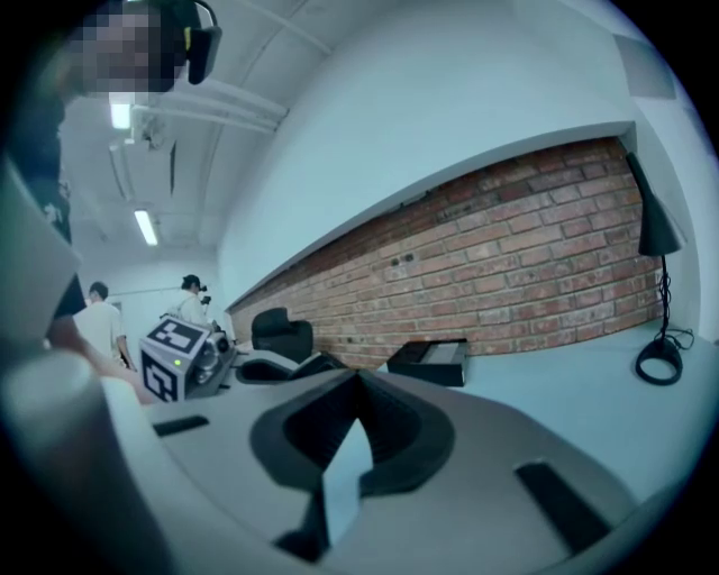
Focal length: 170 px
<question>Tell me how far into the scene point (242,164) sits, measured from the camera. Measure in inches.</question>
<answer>67.0 inches</answer>
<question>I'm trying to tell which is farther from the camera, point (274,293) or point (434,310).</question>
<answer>point (274,293)</answer>
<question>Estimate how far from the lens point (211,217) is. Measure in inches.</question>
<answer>96.2 inches</answer>
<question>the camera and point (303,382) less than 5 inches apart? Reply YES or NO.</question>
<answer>YES</answer>
